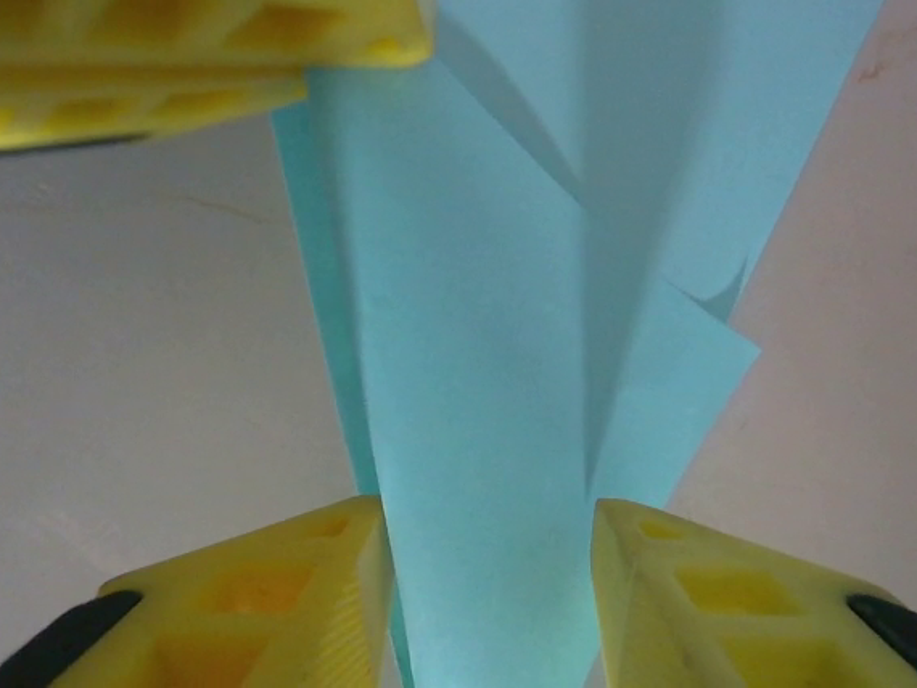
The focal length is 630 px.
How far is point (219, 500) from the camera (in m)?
0.11
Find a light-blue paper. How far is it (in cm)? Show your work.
Pixel: (520, 206)
Endpoints: (281, 155), (722, 322)
Span in the image = sqrt((722 - 281)^2 + (322 - 155)^2) = 472 px
Real span ≈ 8.9 cm
Distance = focal length * real span / span in the image = 630 * 8.9 / 472 = 11.9 cm
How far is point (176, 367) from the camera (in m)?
0.11
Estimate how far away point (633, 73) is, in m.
0.12
